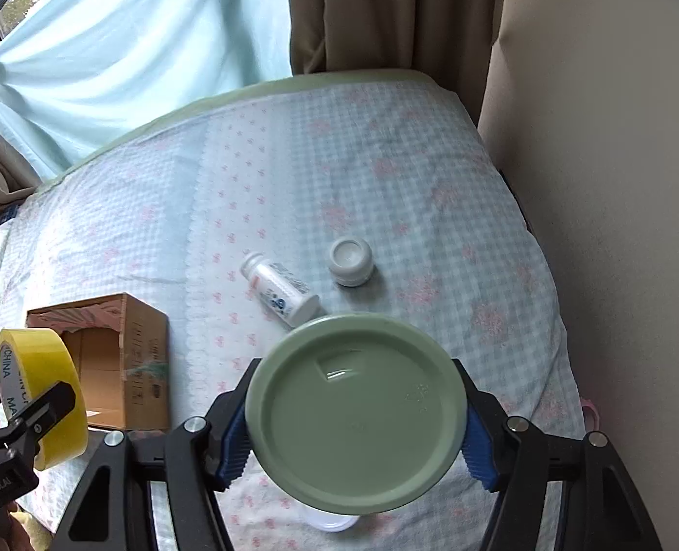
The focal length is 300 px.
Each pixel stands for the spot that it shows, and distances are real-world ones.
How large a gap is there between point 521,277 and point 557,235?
0.775ft

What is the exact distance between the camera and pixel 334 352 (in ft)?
0.277

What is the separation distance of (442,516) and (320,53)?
2.918ft

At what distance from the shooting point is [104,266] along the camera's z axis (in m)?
0.434

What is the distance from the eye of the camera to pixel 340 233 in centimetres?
40.6

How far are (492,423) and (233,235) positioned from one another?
42.2 centimetres

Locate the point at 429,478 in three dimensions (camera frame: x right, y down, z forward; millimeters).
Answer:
(27, 63, 74)

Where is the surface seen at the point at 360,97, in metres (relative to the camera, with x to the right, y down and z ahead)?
(0.038, -0.357, 0.520)

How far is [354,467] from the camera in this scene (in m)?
0.077

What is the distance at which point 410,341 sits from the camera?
0.082 m

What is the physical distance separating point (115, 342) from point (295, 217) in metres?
0.359

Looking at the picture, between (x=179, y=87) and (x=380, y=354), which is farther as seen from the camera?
(x=179, y=87)

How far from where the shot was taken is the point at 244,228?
427 millimetres

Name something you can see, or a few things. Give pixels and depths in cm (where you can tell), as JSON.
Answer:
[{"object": "small grey jar", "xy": [351, 262], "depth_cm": 34.0}, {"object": "beige wall", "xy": [621, 199]}, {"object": "green-lidded jar", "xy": [353, 413], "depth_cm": 8.1}, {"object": "white pill bottle", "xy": [283, 291], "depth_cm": 33.6}, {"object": "bedspread", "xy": [402, 175], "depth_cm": 43.6}]

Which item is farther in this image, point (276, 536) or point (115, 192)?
point (115, 192)

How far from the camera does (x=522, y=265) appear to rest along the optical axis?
14.30 inches

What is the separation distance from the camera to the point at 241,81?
0.772 metres

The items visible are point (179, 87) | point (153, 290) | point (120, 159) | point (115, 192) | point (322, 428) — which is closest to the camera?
point (322, 428)
